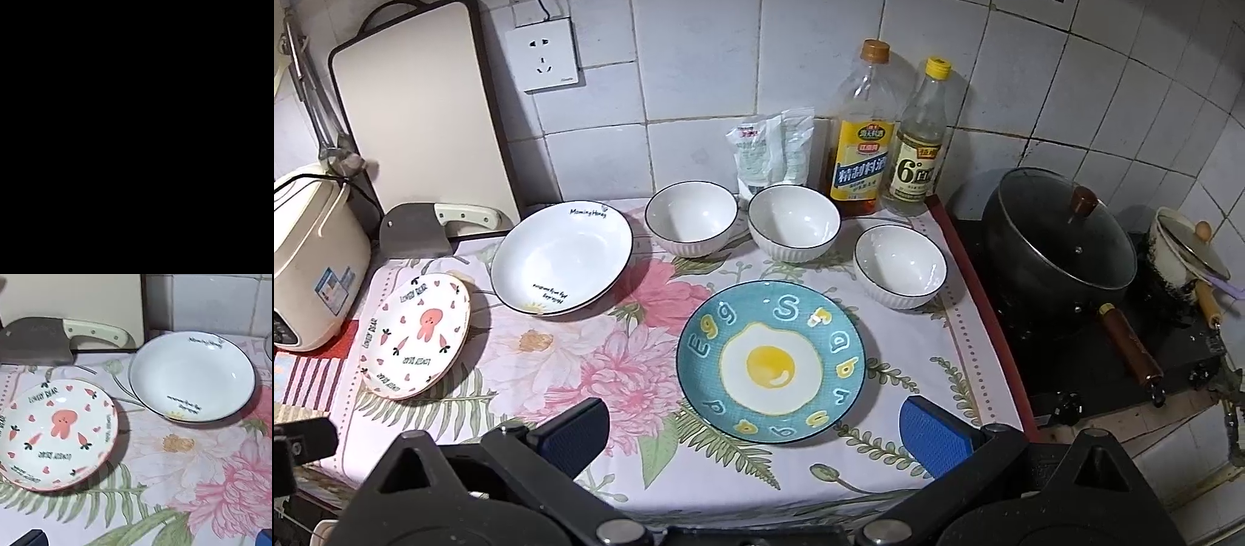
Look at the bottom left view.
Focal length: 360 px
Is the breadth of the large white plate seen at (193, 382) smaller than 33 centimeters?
Yes.

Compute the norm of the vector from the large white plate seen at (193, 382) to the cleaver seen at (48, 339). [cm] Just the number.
26.5

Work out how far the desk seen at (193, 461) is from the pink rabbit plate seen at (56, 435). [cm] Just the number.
21.4

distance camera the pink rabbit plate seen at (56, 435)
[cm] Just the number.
54.8

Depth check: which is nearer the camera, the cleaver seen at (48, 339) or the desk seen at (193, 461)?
desk

